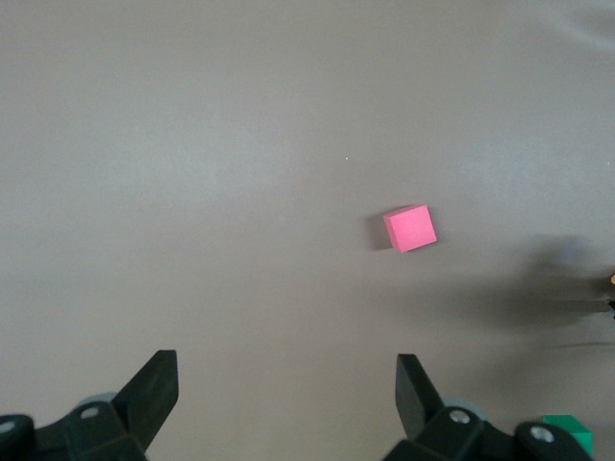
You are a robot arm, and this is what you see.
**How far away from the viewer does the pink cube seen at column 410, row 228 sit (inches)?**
Approximately 22.8 in

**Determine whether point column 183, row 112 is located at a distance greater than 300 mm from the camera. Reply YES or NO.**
YES

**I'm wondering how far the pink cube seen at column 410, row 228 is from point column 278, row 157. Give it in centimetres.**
Approximately 24.8 cm

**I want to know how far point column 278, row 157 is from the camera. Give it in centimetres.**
Approximately 63.1 cm

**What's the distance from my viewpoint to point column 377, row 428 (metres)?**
Approximately 0.673 m

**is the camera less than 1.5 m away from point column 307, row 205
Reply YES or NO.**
YES

